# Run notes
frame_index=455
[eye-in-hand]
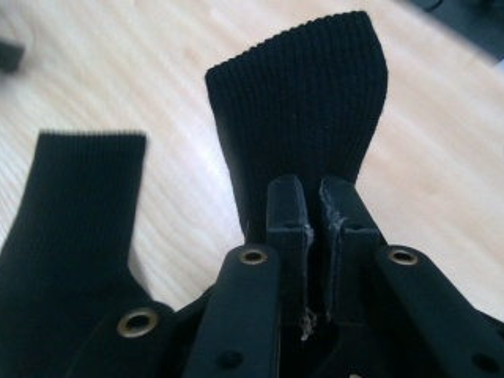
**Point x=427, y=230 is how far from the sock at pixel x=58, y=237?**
~25.1cm

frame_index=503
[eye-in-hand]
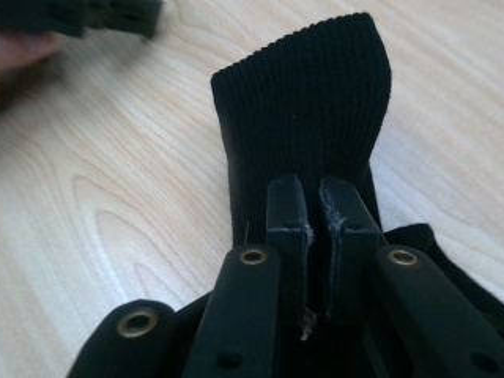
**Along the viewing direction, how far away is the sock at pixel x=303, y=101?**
11.7cm or so.

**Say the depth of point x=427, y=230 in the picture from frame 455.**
That's 24.4cm.

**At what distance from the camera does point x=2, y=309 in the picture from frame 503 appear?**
The depth is 17.6cm.

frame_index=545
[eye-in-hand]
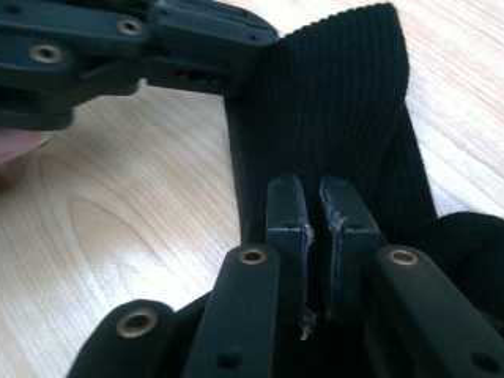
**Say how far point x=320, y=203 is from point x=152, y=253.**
They're about 7.4cm apart.

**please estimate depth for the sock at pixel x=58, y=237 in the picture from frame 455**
Roughly 22.1cm from the viewpoint.

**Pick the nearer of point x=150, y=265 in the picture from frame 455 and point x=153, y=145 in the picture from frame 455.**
Looks like point x=150, y=265 in the picture from frame 455.

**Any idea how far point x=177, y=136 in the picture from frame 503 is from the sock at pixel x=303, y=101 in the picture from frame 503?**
About 10.5cm apart.

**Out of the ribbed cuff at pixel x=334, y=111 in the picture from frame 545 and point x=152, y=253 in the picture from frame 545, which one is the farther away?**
That would be point x=152, y=253 in the picture from frame 545.

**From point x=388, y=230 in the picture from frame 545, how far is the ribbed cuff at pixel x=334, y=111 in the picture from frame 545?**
Around 4.2cm.

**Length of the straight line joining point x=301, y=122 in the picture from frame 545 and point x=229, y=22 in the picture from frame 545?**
Approximately 4.1cm.

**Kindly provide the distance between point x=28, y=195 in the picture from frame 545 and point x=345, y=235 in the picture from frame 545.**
14.2cm or so.

